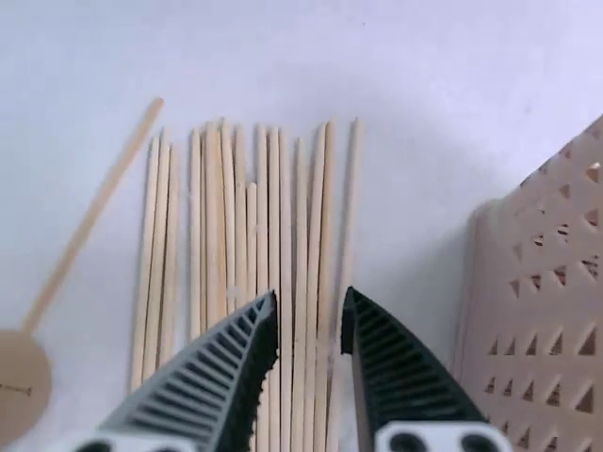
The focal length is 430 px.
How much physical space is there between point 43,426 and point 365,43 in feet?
0.867

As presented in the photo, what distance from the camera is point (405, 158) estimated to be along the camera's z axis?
0.241 metres

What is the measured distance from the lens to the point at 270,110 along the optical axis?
24.2 centimetres

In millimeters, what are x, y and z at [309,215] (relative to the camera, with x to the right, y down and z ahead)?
(9, -4, 231)

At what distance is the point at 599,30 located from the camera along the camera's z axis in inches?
10.31

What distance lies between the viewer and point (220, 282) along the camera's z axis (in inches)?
8.64

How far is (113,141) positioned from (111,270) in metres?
0.070

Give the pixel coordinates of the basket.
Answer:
(538,311)

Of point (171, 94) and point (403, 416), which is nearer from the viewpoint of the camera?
point (403, 416)

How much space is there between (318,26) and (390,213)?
0.388ft

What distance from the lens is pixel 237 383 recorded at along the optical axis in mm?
98

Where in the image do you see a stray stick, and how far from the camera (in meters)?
[93, 212], 0.227 meters

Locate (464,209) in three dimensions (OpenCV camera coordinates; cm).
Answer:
(9.4, -0.7, 23.8)

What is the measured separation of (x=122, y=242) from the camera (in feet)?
0.737

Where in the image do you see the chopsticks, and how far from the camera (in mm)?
(254,216), 226 mm

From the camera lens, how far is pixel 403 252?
232mm

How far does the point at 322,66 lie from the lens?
24.9 cm

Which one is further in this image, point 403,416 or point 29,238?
point 29,238

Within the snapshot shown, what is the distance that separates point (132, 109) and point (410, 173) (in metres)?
0.159
